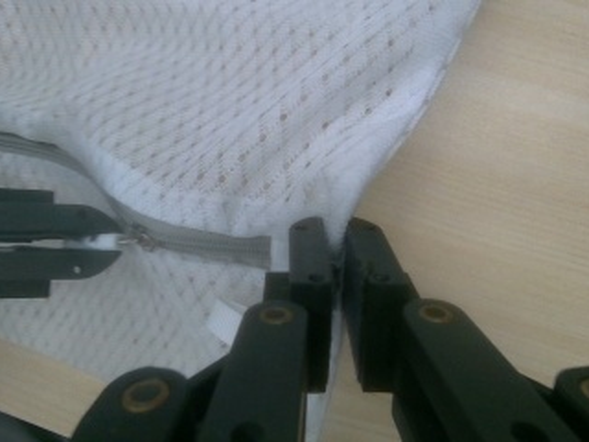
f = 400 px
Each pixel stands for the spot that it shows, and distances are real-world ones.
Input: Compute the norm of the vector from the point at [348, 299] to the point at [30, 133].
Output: 6.0 in
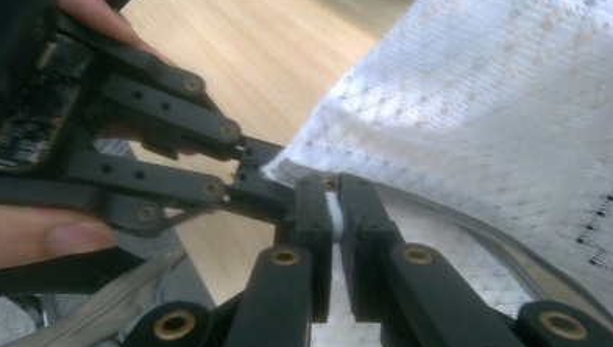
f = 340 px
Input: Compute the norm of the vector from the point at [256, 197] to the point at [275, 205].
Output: 0.3 in
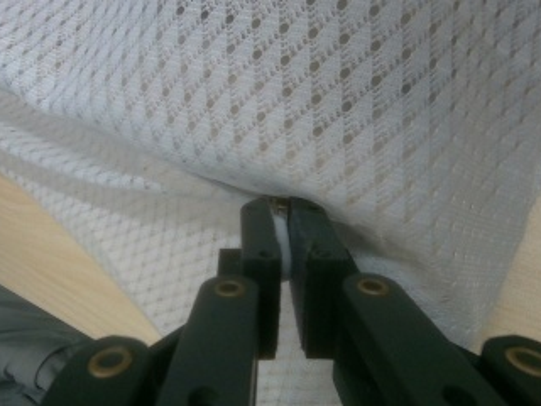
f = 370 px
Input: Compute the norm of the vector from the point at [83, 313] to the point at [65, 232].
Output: 2.0 in
